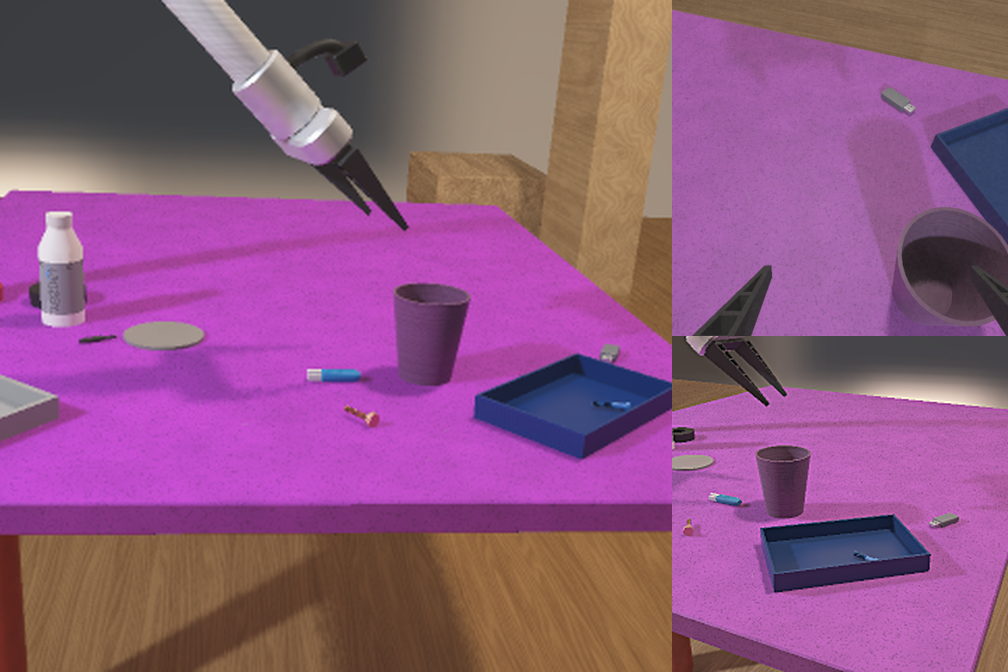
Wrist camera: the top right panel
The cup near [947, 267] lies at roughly 30.1 centimeters from the camera.
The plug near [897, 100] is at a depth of 42.8 centimeters.
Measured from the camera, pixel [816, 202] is 35.2 centimeters away.
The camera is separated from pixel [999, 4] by 193.7 centimeters.
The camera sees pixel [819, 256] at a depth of 31.9 centimeters.
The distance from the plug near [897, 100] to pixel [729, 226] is 26.1 centimeters.
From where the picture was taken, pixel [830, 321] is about 28.7 centimeters away.
